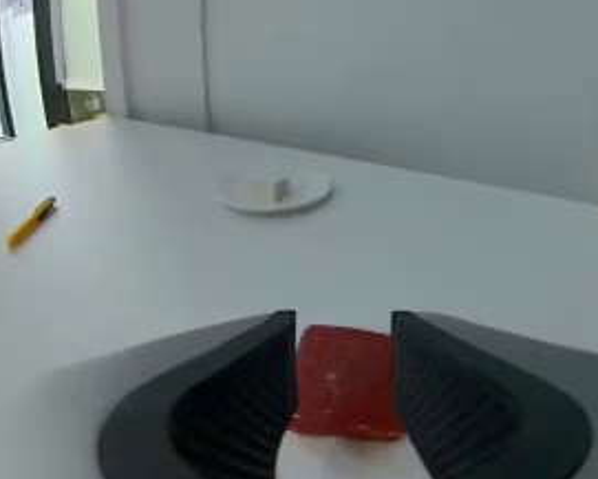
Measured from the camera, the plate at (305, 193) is 415 mm away.
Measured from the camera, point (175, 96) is 772 mm away.
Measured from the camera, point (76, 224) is 367 mm away.
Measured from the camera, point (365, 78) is 567 mm away.
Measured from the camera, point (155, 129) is 727 mm away.
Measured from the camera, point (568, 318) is 228 mm away.
